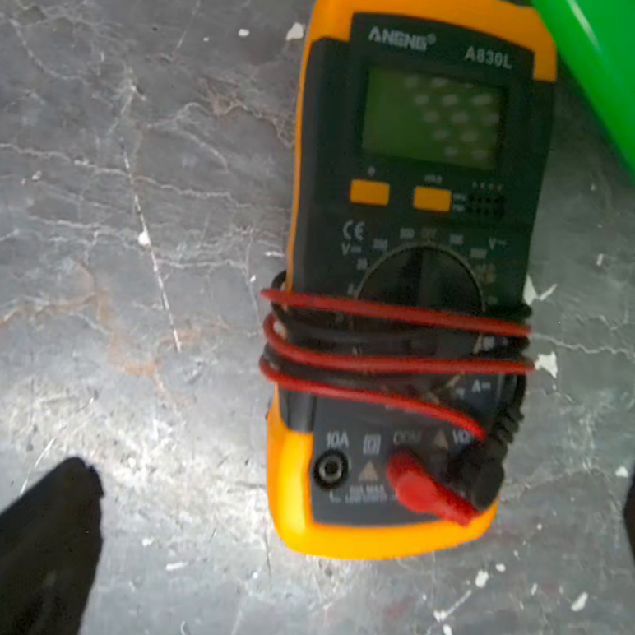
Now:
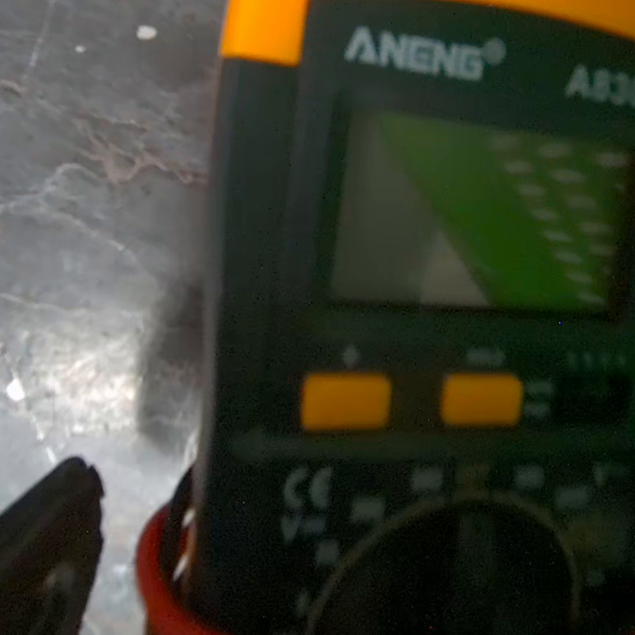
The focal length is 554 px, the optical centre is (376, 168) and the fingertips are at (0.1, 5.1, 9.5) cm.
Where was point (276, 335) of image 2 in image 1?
[338, 159]
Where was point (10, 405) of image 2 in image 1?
[139, 247]
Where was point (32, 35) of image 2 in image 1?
[180, 30]
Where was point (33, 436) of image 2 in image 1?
[151, 268]
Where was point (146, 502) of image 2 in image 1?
[213, 316]
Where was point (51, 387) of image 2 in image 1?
[166, 237]
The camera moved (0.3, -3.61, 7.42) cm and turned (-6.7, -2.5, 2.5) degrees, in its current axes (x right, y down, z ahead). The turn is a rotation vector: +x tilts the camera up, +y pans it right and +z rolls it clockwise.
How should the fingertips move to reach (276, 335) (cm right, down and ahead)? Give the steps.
Match in image 1: (338, 159)
Lens distortion: small
Without the rotation = (338, 159) rotated by (6.7, 2.5, -2.5) degrees = (360, 95)
Shift in y = 95 - 335 = -240 px
Pixels from centre = 95 - 168 = -73 px
Depth = (focal length · move down - pixels from centre · move ahead) / shift = (554 · (-3.61) - (-73) · 7.42) / (-240) = (-1999.94 - (-541.66)) / (-240) = -1458.28 / (-240) = 6.1 cm
Right of the camera = (x - centre x) · depth / focal length = (276 - 376) · 6.1 / 554 = -1.1 cm
Down from the camera = (y - centre y) · depth / focal length = (335 - 168) · 6.1 / 554 = 1.8 cm
Offset = (right, down, depth) - fingertips = (-1.1, 1.8, 6.1) - (0.1, 5.1, 9.5) = (-1.2, -3.3, -3.4) cm
Would the fingertips close on that exact spot? no
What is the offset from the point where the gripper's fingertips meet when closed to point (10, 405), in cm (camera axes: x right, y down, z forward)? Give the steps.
Match in image 1: (139, 247)
Lens distortion: small
Without the rotation = (139, 247) rotated by (6.7, 2.5, -2.5) degrees = (172, 190)
Shift in y = 190 - 405 = -215 px
Pixels from centre = 190 - 168 = 22 px
Depth = (focal length · move down - pixels from centre · move ahead) / shift = (554 · (-3.61) - 22 · 7.42) / (-215) = (-1999.94 - 163.24) / (-215) = -2163.18 / (-215) = 10.1 cm
Right of the camera ≈ -6.7 cm
Down from the camera ≈ 4.0 cm
Offset = (right, down, depth) - fingertips = (-6.7, 4.0, 10.1) - (0.1, 5.1, 9.5) = (-6.8, -1.1, 0.6) cm
Would the fingertips close on that exact spot? no
